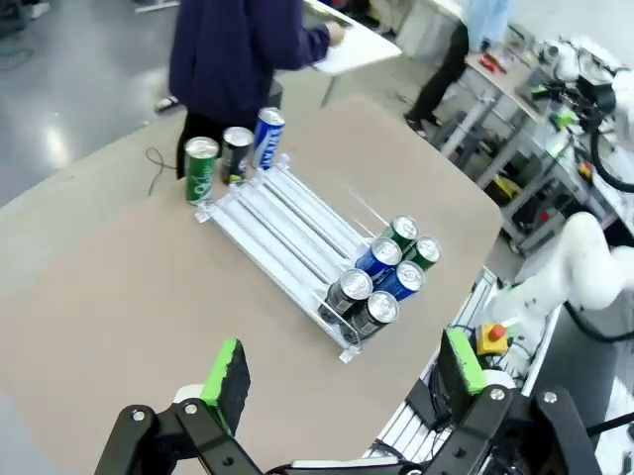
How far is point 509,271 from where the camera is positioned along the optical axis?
7.138ft

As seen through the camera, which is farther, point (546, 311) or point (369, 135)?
point (369, 135)

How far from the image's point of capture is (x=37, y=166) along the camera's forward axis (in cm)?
151.4

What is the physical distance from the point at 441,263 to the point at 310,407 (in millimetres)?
444

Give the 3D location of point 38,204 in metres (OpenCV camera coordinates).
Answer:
(-1.395, -0.189, 1.414)

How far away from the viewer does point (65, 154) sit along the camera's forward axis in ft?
5.305

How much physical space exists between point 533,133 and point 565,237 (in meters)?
1.449

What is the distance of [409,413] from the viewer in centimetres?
72.6

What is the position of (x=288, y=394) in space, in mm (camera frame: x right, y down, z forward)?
(-44, 241, 534)

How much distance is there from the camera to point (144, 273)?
55.5 centimetres

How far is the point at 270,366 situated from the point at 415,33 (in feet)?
12.459

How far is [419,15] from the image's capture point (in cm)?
311.1

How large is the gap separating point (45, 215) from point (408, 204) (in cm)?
164.3

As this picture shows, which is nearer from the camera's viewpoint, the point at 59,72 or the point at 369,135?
the point at 369,135

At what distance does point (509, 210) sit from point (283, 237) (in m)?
1.952

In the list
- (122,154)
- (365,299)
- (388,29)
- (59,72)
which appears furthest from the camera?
(388,29)

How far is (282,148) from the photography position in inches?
31.97

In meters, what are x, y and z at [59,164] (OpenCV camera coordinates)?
(-1.391, -0.419, 1.571)

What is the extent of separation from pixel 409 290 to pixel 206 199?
40.2 cm

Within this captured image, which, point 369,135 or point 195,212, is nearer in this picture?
point 195,212

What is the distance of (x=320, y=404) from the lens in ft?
1.777

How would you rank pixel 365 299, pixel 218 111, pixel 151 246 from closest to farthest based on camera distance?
pixel 365 299
pixel 151 246
pixel 218 111

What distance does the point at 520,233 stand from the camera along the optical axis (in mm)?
2214
